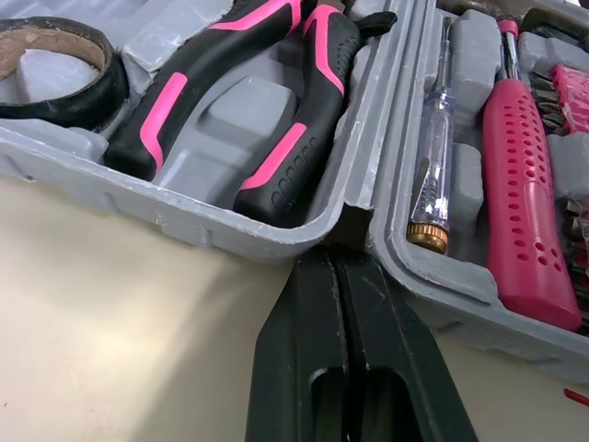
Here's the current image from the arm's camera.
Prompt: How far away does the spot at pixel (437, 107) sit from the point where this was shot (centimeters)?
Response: About 12.4 cm from the camera.

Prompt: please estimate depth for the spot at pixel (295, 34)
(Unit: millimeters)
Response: The depth is 138 mm.

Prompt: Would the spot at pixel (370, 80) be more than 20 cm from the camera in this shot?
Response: no

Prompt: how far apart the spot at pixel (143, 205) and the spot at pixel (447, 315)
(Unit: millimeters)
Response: Around 74 mm.

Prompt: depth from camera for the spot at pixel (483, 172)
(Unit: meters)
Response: 0.119 m, roughly.

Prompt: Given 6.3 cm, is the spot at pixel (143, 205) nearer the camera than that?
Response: no

